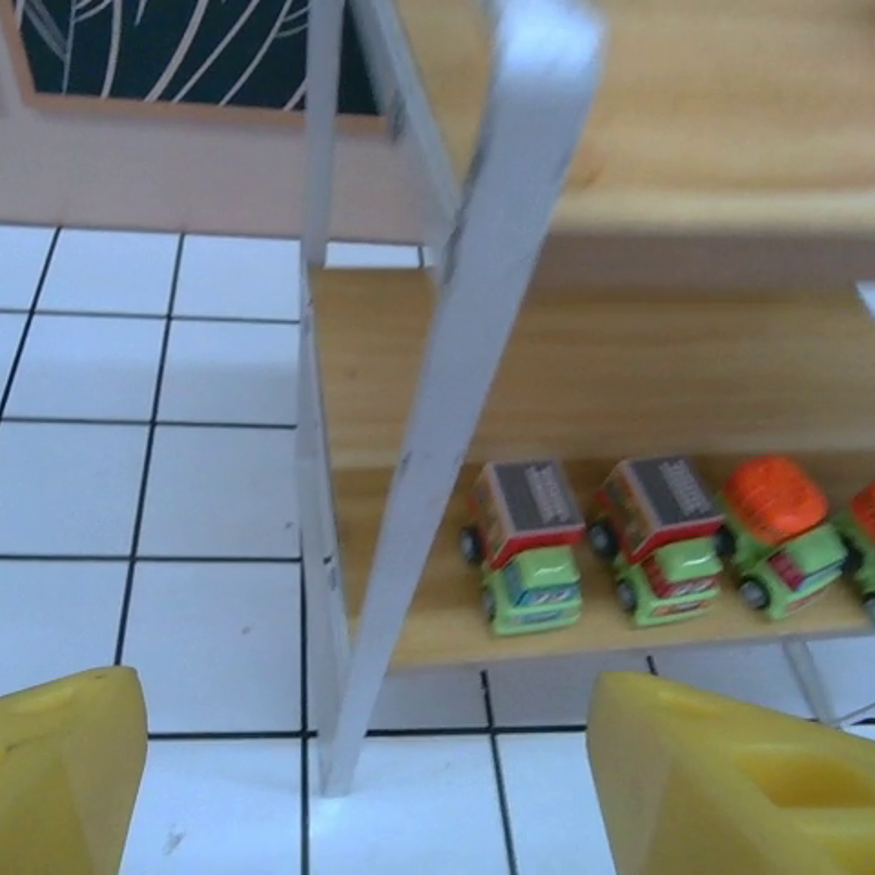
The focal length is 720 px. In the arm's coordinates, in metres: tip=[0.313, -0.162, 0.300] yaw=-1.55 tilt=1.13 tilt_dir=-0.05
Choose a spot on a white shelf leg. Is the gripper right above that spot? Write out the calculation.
White shelf leg: pixel (547, 41)
Going straight down, the gripper lands: below the image
Offset right in the image ≈ 0.011 m
Offset up in the image ≈ 0.047 m
Image right, in the arm's axes = (cos(yaw), sin(yaw)) = (cos(-1.55), sin(-1.55)) = (0.021, -1.000)
Image up, in the arm's axes = (-sin(yaw), cos(yaw)) = (1.000, 0.021)
Move = offset right · image right + offset up · image up = 0.011 · (0.021, -1.000) + 0.047 · (1.000, 0.021) = (0.047, -0.010) m
Goal = tip + move = (0.313, -0.162) + (0.047, -0.010) = (0.360, -0.172) m
Length of the move = √(0.047² + (-0.010)²) = 0.048 m
Lined up (within 0.02 m)? 0.048 ≥ 0.02, so no
